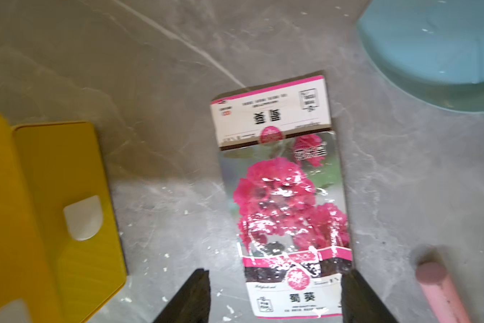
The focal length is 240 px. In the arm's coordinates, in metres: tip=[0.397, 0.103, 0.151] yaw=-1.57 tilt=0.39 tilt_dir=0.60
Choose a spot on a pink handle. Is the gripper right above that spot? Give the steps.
Pink handle: pixel (433, 278)
Going straight down, the gripper lands at: (304, 180)
Offset right in the picture ≈ 0.110 m
Offset up in the picture ≈ -0.068 m
Picture right, in the arm's axes = (cos(yaw), sin(yaw)) = (cos(-1.57), sin(-1.57)) = (0.001, -1.000)
Picture up, in the arm's axes = (-sin(yaw), cos(yaw)) = (1.000, 0.001)
Move = offset right * picture right + offset up * picture up = 0.110 * (0.001, -1.000) + (-0.068) * (1.000, 0.001) = (-0.068, -0.110) m
New position = tip + move = (0.397, 0.103) + (-0.068, -0.110) = (0.329, -0.007) m
Length of the move = sqrt((-0.068)^2 + (-0.110)^2) = 0.129 m
Lined up (within 0.02 m)? 0.129 >= 0.02, so no
